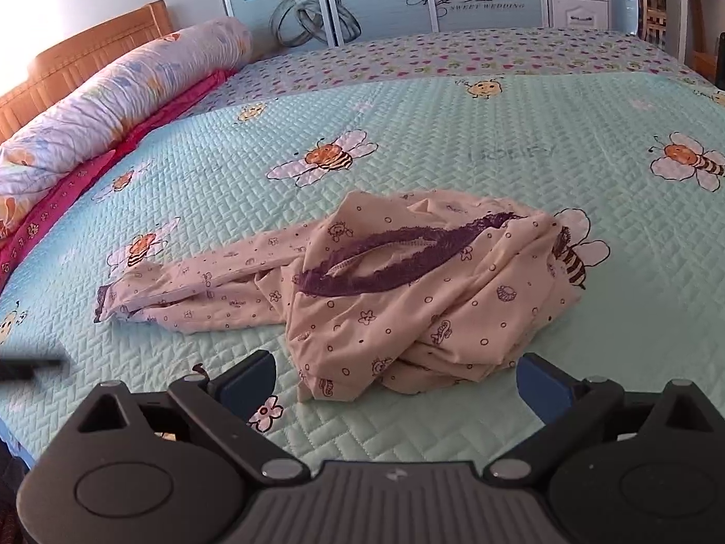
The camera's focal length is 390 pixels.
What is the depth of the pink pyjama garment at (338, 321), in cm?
28.6
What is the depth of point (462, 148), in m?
0.525
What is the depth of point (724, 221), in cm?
33.2
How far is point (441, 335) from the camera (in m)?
0.249
